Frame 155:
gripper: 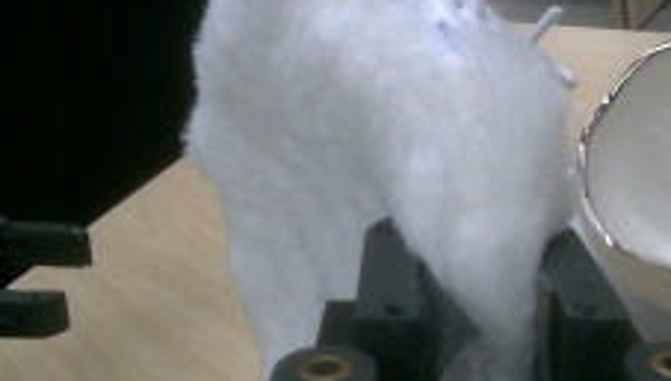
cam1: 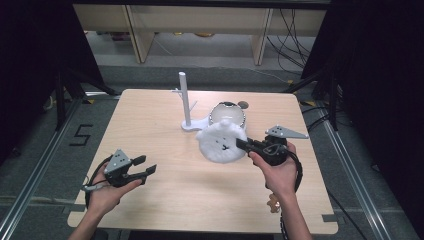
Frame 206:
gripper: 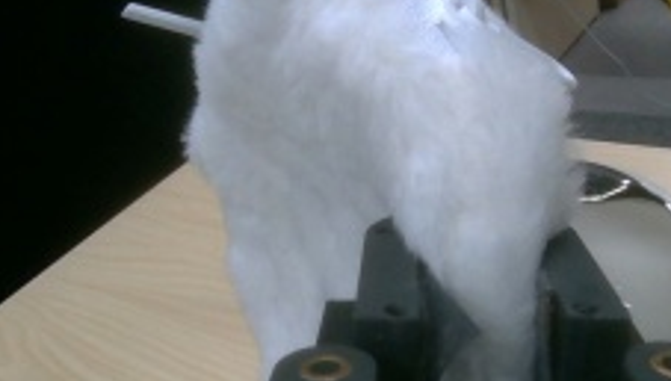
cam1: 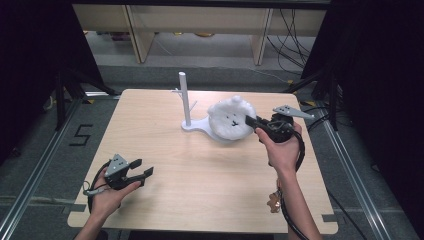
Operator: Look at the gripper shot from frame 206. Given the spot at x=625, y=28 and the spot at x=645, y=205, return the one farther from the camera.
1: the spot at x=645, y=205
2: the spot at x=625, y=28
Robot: 2: the spot at x=625, y=28
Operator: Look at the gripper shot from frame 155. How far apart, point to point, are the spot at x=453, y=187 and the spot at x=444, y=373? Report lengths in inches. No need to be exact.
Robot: 1 inch
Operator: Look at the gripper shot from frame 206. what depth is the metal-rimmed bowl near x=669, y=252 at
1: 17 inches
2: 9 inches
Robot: 2: 9 inches
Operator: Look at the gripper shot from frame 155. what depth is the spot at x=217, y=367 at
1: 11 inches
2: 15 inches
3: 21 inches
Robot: 2: 15 inches
